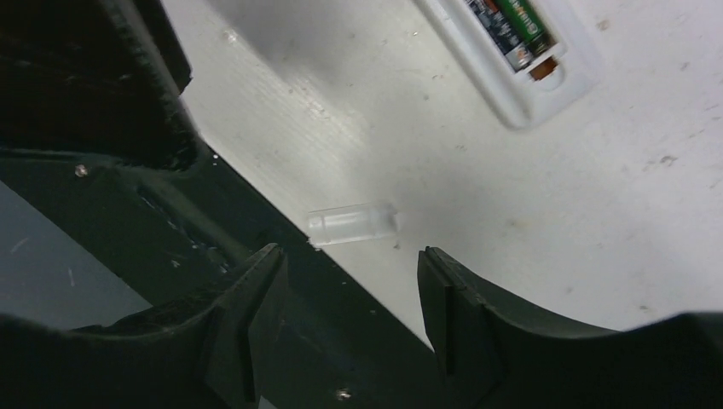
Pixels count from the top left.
Q: Tell me how far it is between the strip at (352, 224) and the remote control at (534, 100).
A: I'd say 4.8 inches.
Q: What distance separates pixel (562, 304) from the batteries at (506, 29)?
A: Roughly 6.5 inches.
Q: How far off is pixel (354, 185) from pixel (397, 145)?
A: Roughly 1.4 inches in a straight line.
Q: Where along the depth axis is the strip at (352, 224), counting from the camera?
A: 9.1 inches from the camera.
Q: What's the distance to the remote control at (534, 100) from the camera position?
A: Looks like 6.8 inches.
